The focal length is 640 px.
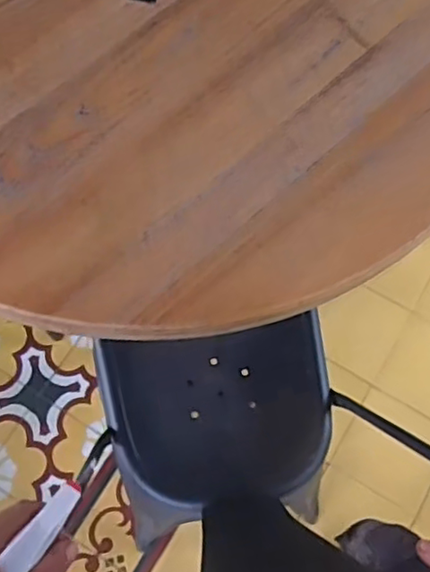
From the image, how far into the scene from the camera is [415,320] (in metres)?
1.45

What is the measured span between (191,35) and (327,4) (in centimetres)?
18.0

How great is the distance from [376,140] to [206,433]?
46.8cm

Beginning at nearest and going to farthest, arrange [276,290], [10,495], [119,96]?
1. [276,290]
2. [119,96]
3. [10,495]

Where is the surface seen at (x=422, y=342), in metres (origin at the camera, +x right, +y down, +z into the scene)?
(0.466, 0.128, 1.435)

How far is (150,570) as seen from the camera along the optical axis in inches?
48.61

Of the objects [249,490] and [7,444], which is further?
[7,444]

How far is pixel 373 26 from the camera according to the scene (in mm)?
821

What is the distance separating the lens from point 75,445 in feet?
4.37

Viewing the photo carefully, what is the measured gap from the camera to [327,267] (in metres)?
0.70

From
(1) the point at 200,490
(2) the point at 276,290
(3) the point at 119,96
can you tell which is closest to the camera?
(2) the point at 276,290

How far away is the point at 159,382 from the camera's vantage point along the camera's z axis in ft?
3.10

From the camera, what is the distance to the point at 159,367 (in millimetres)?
956

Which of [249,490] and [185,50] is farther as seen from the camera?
[249,490]

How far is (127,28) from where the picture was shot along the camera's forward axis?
0.82m

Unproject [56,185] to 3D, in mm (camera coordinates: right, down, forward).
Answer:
(-177, -112, 721)

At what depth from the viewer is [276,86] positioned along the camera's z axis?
0.78 m

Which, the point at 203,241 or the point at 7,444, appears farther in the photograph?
the point at 7,444

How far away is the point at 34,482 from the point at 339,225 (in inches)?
34.98

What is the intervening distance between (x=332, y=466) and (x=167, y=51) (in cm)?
92.0

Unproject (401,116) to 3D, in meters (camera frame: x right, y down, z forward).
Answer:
(0.225, -0.203, 0.783)

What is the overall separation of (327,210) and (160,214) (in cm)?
18.7

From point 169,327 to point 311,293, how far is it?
0.519ft
